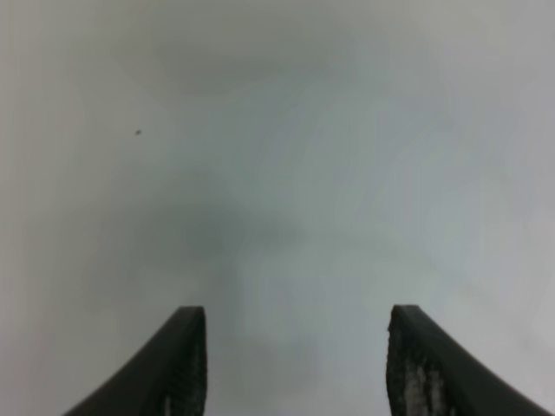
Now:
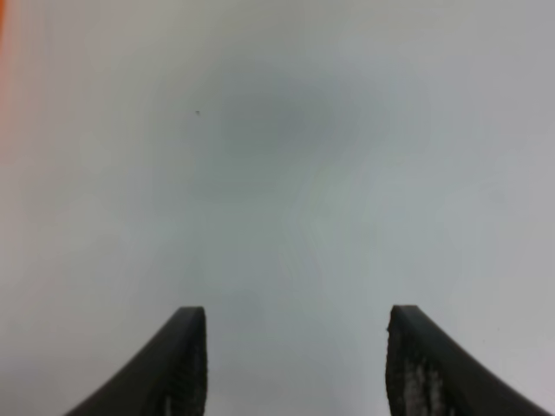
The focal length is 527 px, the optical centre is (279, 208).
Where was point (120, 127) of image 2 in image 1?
[44, 188]
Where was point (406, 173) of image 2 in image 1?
[435, 206]
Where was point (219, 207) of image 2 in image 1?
[193, 285]
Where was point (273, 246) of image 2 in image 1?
[271, 331]
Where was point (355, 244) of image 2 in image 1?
[378, 316]
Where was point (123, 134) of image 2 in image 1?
[50, 197]
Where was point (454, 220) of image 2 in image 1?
[507, 266]
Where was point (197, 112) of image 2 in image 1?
[143, 152]
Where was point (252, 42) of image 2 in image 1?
[204, 39]
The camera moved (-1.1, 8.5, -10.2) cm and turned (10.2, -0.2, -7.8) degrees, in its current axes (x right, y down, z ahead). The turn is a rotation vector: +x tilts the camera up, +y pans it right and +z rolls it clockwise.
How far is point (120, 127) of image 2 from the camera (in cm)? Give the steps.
Same point in image 1: (44, 188)
Lens distortion: small
Corrected for the turn = (44, 188) rotated by (-10.2, 0.2, 7.8) degrees = (44, 250)
Parallax in y = 250 - 127 = 123 px
Pixels from centre = 250 - 208 = 42 px
Depth = (focal length · move down - pixels from centre · move ahead) / parallax = (527 · 8.5 - 42 · (-10.2)) / 123 = (4479.5 - (-428.4)) / 123 = 4907.9 / 123 = 39.9 cm
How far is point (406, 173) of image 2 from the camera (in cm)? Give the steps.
Same point in image 1: (435, 206)
Lens distortion: small
Corrected for the turn = (435, 206) rotated by (-10.2, 0.2, 7.8) degrees = (432, 322)
Parallax in y = 322 - 173 = 149 px
Pixels from centre = 322 - 208 = 114 px
Depth = (focal length · move down - pixels from centre · move ahead) / parallax = (527 · 8.5 - 114 · (-10.2)) / 149 = (4479.5 - (-1162.8)) / 149 = 5642.3 / 149 = 37.9 cm
